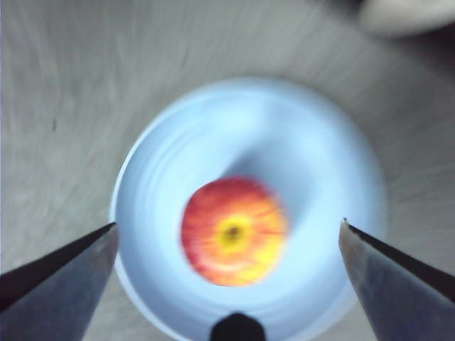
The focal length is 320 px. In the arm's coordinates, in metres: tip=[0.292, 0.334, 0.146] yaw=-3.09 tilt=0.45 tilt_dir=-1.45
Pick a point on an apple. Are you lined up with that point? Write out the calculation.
Apple: at (234, 231)
Spot straight below the gripper: (235, 219)
Gap right in the picture: about 0.000 m
Gap up in the picture: about -0.008 m
Picture right, in the arm's axes = (cos(yaw), sin(yaw)) = (cos(-3.09), sin(-3.09)) = (-0.999, -0.052)
Picture up, in the arm's axes = (-sin(yaw), cos(yaw)) = (0.052, -0.999)
Move = gap right * picture right + gap up * picture up = 0.000 * (-0.999, -0.052) + (-0.008) * (0.052, -0.999) = (0.000, 0.008) m
New position = tip + move = (0.292, 0.334) + (0.000, 0.008) = (0.292, 0.342) m
Length of the move = sqrt(0.000^2 + 0.008^2) = 0.008 m
Lined up (within 0.02 m)? 0.008 < 0.02, so yes
